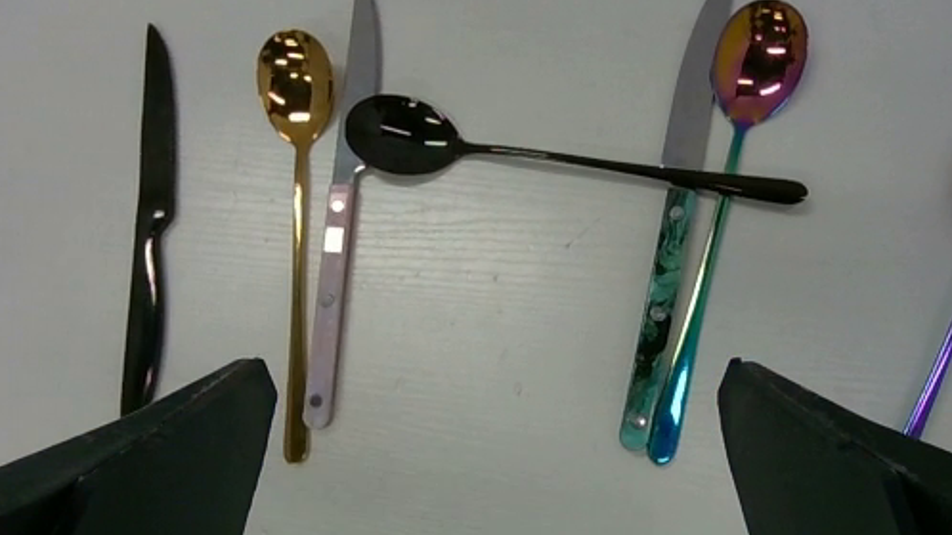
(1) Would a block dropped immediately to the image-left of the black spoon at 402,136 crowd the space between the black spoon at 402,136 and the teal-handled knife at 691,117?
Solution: No.
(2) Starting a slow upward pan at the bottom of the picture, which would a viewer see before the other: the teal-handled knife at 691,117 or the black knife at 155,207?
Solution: The black knife.
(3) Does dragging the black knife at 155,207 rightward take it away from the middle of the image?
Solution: No.
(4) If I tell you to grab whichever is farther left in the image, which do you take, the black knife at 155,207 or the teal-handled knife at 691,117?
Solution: The black knife.
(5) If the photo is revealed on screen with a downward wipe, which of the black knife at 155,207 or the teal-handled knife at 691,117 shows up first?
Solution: The teal-handled knife.
